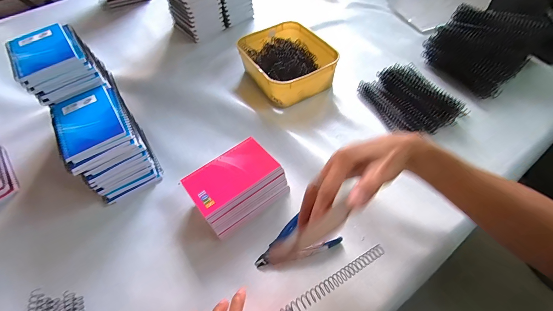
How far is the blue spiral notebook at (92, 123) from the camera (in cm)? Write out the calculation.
Edge pixels: (58, 138), (118, 113)
Physical span ≈ 9.7 cm
Span in pixels = √((118 - 58)² + (138 - 113)²) = 65 px
Focal length ≈ 280 px
Depth = focal length · physical span / span in pixels = 280 · 9.7 / 65 = 41.8 cm
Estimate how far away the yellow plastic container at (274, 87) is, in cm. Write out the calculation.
Edge pixels: (253, 80), (331, 45)
Physical span ≈ 18.1 cm
Span in pixels = √((331 - 253)² + (80 - 45)²) = 85 px
Depth = focal length · physical span / span in pixels = 280 · 18.1 / 85 = 59.6 cm
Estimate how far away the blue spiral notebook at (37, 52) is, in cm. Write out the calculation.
Edge pixels: (13, 75), (75, 52)
Physical span ≈ 10.2 cm
Span in pixels = √((75 - 13)² + (75 - 52)²) = 66 px
Depth = focal length · physical span / span in pixels = 280 · 10.2 / 66 = 43.3 cm
